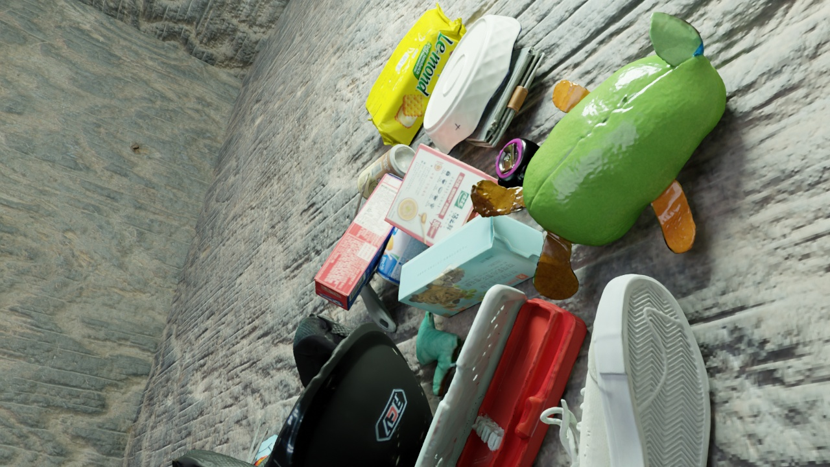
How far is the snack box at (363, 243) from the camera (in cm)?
85.8
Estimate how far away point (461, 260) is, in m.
0.645
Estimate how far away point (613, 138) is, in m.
0.485
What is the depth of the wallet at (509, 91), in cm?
77.0
